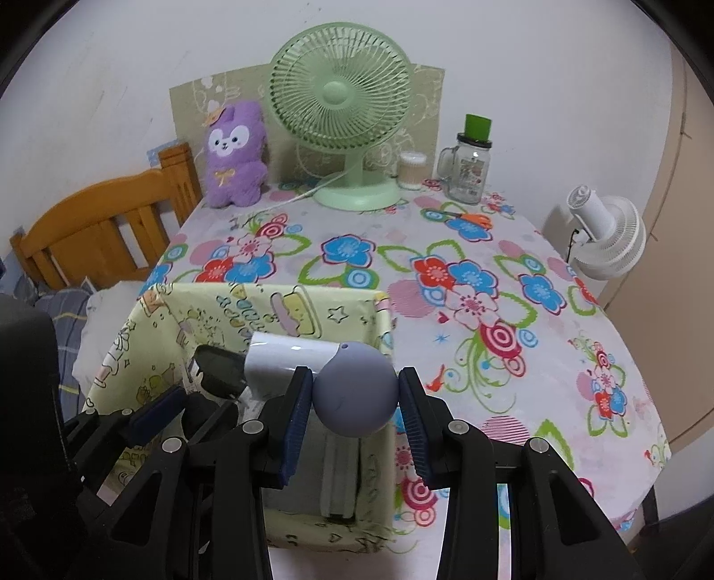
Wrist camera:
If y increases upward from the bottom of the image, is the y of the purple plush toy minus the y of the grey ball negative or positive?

positive

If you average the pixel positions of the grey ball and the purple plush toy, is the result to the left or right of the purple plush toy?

right

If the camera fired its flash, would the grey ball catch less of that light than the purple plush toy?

no

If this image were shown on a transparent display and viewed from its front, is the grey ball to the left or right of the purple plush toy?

right

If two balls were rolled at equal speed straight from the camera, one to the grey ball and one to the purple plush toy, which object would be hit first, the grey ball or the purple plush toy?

the grey ball

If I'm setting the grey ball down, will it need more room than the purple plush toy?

no

